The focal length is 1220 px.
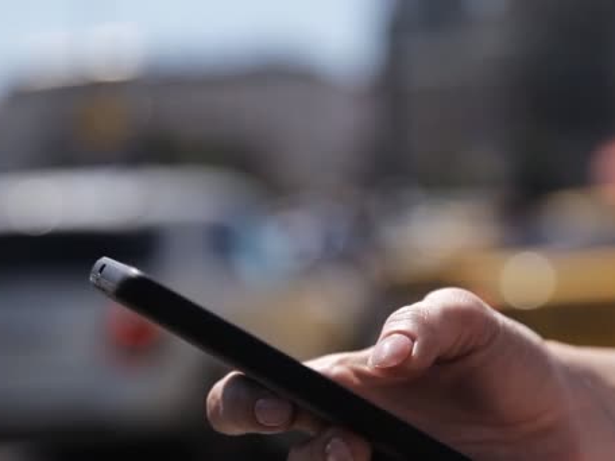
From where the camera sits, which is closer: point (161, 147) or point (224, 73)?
point (161, 147)

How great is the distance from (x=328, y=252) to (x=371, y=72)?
4047 cm

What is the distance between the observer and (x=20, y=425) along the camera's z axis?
6.16 metres

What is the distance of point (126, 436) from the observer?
616cm

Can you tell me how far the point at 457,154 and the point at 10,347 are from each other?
42072 mm

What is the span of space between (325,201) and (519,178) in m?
7.90

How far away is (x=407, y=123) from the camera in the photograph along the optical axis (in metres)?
44.9

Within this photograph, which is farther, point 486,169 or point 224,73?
point 224,73

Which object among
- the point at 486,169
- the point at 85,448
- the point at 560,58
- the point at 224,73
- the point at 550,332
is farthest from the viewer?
the point at 224,73

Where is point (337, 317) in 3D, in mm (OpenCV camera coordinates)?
(197, 564, 7914)

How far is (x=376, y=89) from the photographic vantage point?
187 feet

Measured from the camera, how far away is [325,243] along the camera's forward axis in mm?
20523

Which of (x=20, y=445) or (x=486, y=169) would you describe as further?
(x=486, y=169)

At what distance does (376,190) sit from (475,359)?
45624mm

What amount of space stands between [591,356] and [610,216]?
20.6 feet

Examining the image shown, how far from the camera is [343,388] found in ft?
4.17

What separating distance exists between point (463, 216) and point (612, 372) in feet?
75.3

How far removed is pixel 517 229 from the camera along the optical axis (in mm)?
10772

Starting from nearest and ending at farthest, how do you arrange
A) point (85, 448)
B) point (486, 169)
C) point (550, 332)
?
point (550, 332) → point (85, 448) → point (486, 169)

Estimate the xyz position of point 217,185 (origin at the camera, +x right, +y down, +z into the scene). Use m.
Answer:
(-0.63, -0.32, 8.55)

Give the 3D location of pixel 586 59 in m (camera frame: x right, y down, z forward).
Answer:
(7.61, -4.66, 33.47)

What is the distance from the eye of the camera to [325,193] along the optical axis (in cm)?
4561

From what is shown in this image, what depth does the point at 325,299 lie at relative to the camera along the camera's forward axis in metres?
7.83
